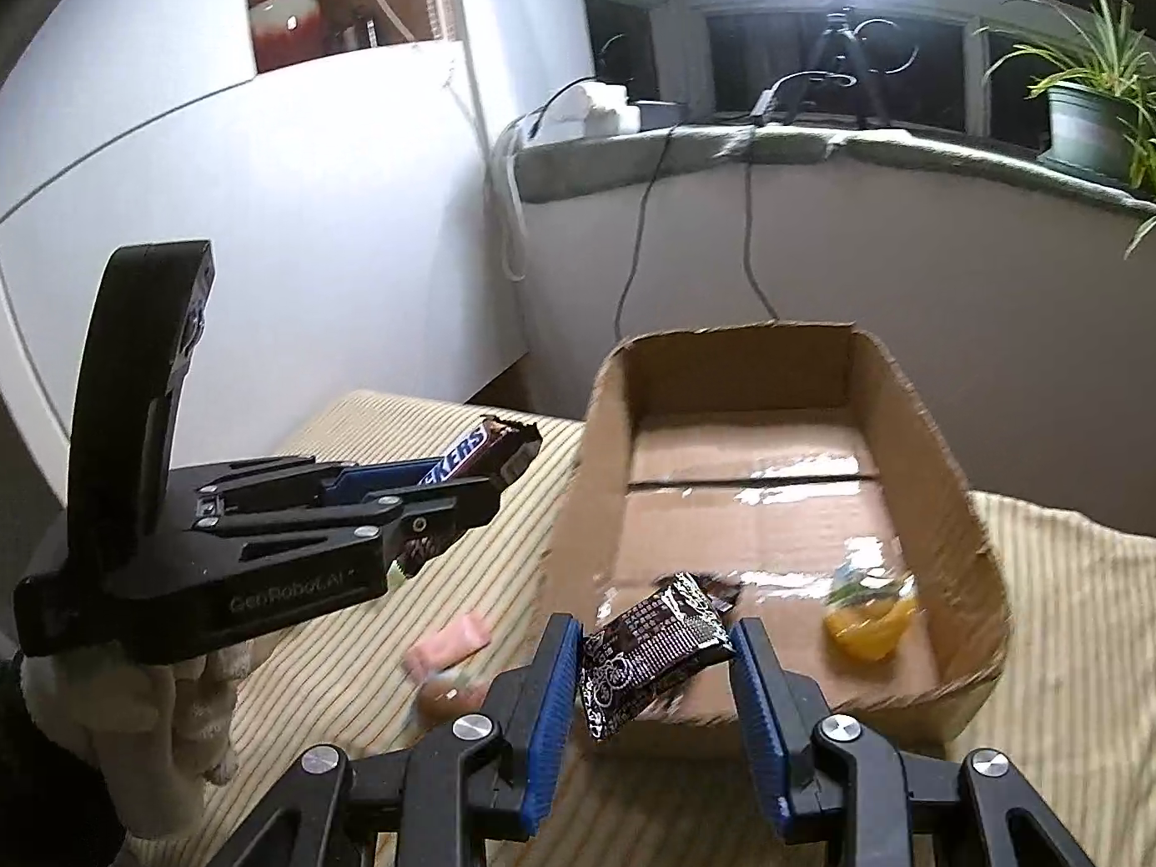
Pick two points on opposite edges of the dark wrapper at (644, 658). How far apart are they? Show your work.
True span: about 2.2 cm
Edges: (618, 617), (668, 693)
Apparent span = sqrt((668 - 618)^2 + (693 - 617)^2) = 91 px
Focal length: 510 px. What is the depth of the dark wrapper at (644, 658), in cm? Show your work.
Depth = focal length * true span / apparent span = 510 * 2.2 / 91 = 12.3 cm
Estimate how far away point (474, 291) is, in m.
0.654
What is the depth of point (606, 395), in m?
0.301
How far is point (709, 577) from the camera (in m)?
0.245
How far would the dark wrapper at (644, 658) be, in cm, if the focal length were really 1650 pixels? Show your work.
Depth = focal length * true span / apparent span = 1650 * 2.2 / 91 = 39.9 cm
